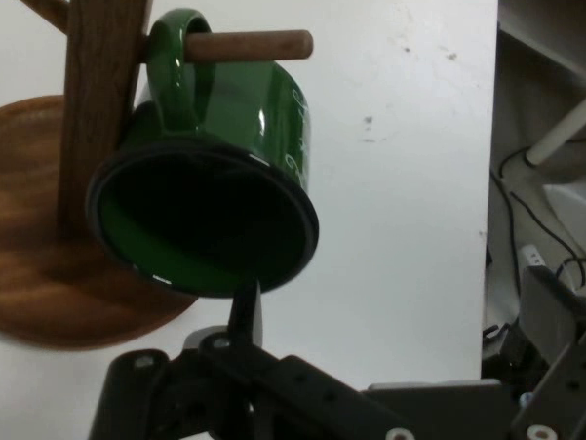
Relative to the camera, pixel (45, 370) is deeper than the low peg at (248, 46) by 7 cm.
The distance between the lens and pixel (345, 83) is 45 cm.
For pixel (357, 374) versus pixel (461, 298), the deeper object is pixel (461, 298).
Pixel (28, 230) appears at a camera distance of 29 cm.
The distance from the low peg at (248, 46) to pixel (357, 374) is 20 cm.
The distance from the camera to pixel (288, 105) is 24 cm.
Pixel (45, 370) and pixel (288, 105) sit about 16 cm from each other.
